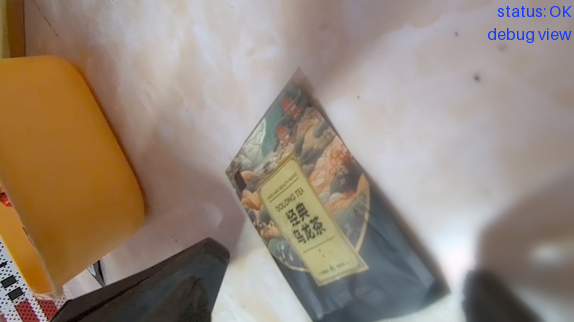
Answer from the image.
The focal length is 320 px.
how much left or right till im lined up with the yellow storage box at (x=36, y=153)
Left: 0.174 m.

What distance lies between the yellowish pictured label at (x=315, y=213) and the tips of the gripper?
0.043 m.

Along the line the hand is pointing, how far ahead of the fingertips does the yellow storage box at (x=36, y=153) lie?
0.094 m.

